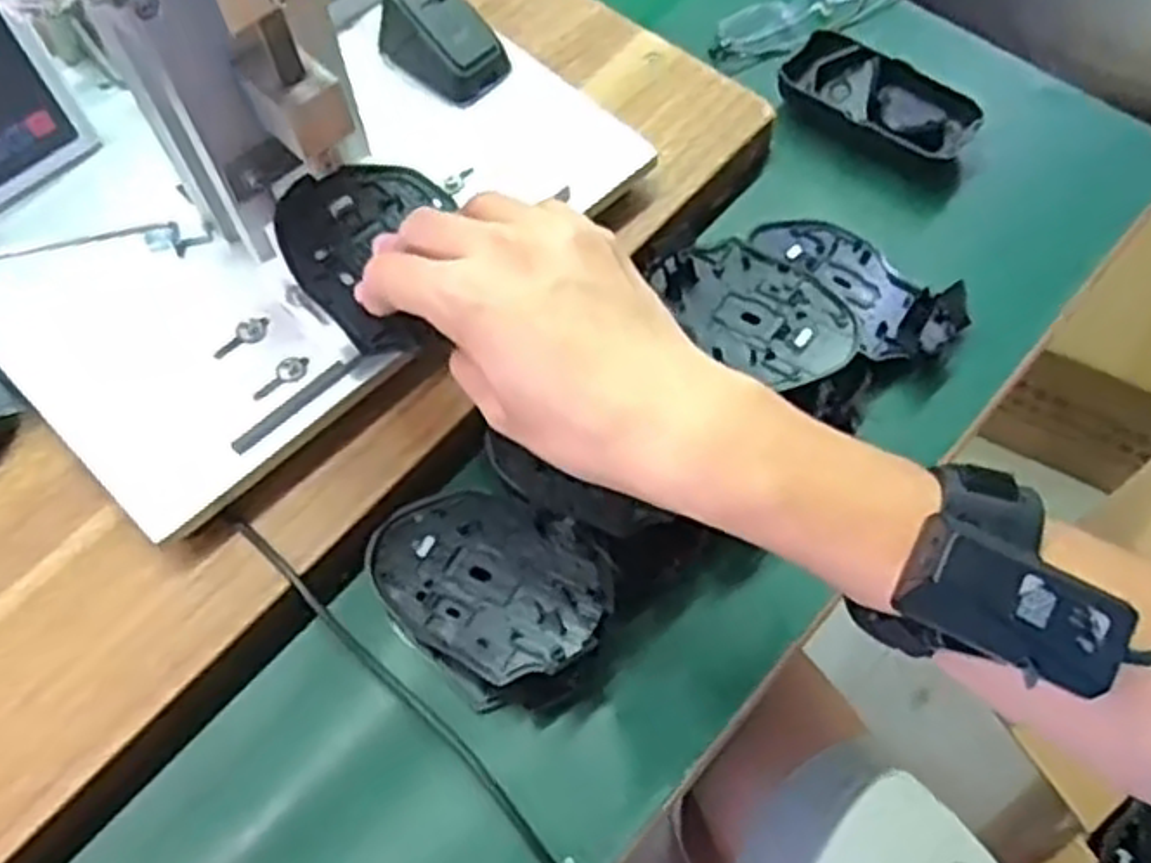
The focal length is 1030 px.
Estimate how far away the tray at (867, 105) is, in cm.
57.4
